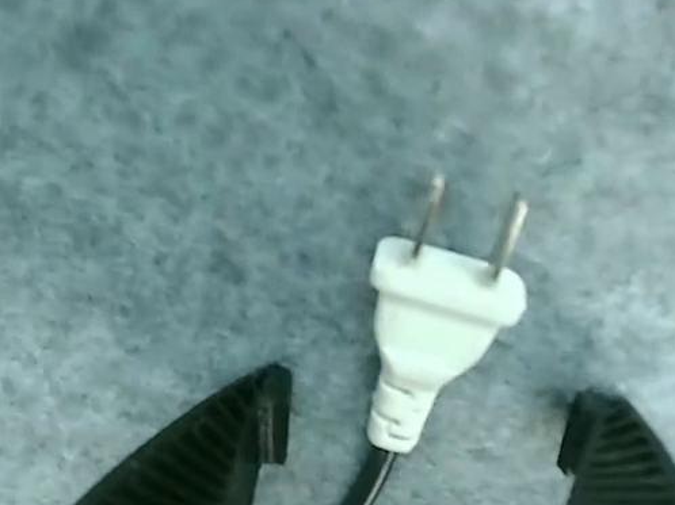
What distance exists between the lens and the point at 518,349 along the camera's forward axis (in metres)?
0.112

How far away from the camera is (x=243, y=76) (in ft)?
0.303

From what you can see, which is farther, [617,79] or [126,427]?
[126,427]

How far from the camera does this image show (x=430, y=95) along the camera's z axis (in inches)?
3.70

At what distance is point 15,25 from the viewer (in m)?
0.089

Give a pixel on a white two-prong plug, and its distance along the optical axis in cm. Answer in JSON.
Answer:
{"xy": [445, 302], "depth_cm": 10.2}

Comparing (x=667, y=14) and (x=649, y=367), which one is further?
(x=649, y=367)

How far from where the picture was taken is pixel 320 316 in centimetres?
10.9

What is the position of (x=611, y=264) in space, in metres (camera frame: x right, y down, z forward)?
(0.047, 0.002, 0.105)

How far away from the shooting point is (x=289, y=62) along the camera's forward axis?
0.092 metres

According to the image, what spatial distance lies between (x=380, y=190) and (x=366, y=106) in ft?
0.045

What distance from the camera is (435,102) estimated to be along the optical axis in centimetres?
9.4

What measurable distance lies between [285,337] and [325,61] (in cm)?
4.8

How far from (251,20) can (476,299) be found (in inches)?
2.21

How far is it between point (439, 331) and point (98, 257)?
0.060m

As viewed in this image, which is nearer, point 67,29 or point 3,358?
point 67,29

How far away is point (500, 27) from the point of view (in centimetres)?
9.0

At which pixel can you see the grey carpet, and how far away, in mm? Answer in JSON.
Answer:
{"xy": [86, 104], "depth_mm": 94}

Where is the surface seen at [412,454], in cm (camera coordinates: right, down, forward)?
(1.5, 4.0, 12.1)
